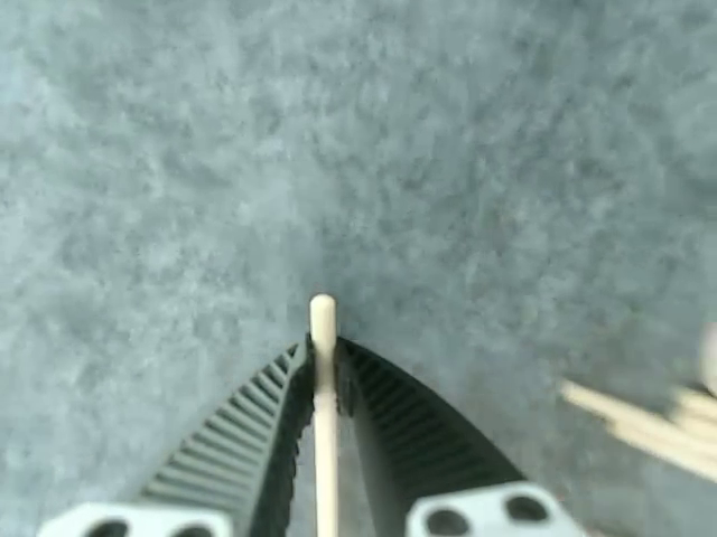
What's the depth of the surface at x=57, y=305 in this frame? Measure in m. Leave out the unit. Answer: 0.117
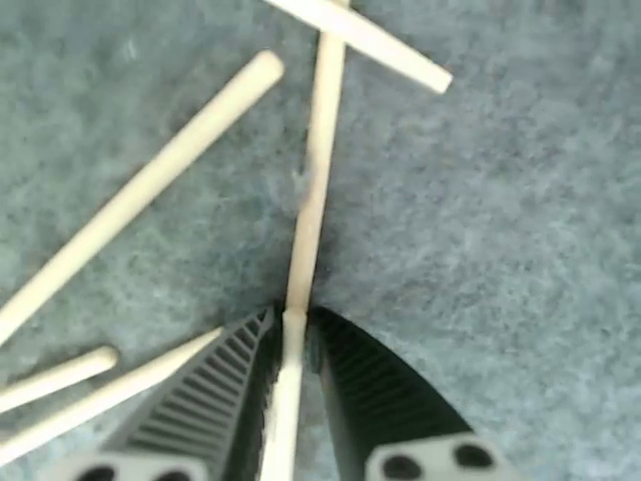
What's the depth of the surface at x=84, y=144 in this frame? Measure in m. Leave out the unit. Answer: 0.102
